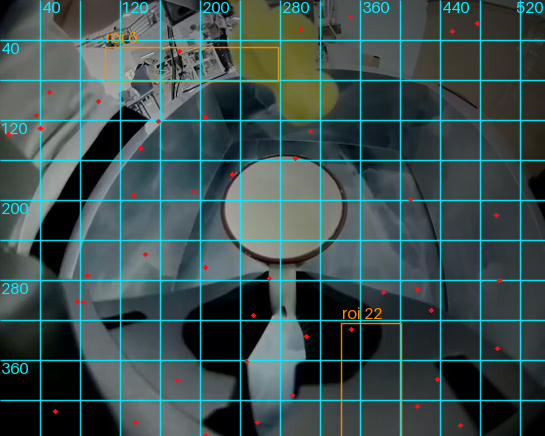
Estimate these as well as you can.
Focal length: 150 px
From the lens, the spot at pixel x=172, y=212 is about 16 centimetres away.
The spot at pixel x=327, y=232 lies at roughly 9 centimetres from the camera.
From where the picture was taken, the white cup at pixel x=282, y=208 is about 10 centimetres away.
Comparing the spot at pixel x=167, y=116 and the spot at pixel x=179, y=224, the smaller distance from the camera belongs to the spot at pixel x=167, y=116.
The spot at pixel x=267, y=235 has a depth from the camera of 10 centimetres.
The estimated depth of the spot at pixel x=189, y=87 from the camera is 18 centimetres.
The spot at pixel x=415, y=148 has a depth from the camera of 16 centimetres.
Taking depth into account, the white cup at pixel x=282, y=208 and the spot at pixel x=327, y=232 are 3 centimetres apart.
